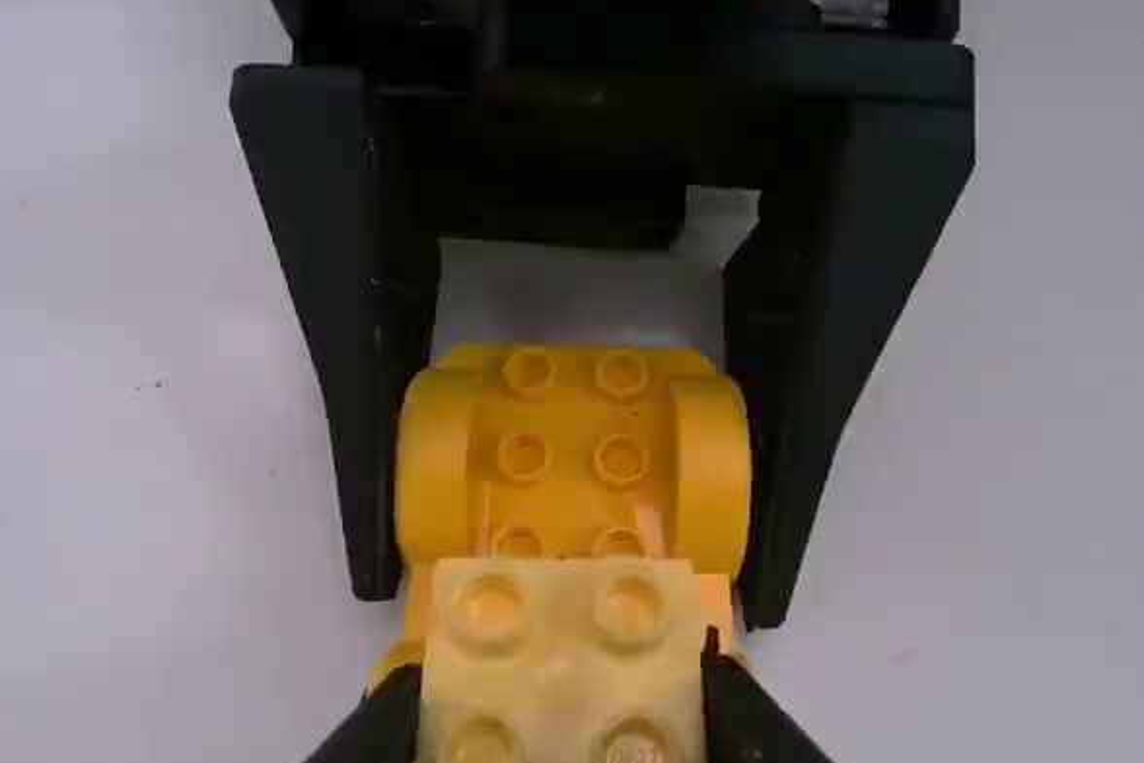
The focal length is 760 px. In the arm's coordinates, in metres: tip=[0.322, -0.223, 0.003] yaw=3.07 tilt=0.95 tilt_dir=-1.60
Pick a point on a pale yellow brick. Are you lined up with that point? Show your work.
Pale yellow brick: at (555, 721)
Going straight down, the gripper lands at: (565, 701)
Offset right in the picture: about -0.001 m
Offset up in the picture: about -0.004 m
Picture right, in the arm's axes = (cos(yaw), sin(yaw)) = (cos(3.07), sin(3.07)) = (-0.997, 0.072)
Picture up, in the arm's axes = (-sin(yaw), cos(yaw)) = (-0.072, -0.997)
Move = offset right * picture right + offset up * picture up = -0.001 * (-0.997, 0.072) + (-0.004) * (-0.072, -0.997) = (0.001, 0.004) m
Goal = tip + move = (0.322, -0.223) + (0.001, 0.004) = (0.323, -0.219) m
Distance to move = sqrt(0.001^2 + 0.004^2) = 0.004 m
Lined up (within 0.02 m)? 0.004 < 0.02, so yes
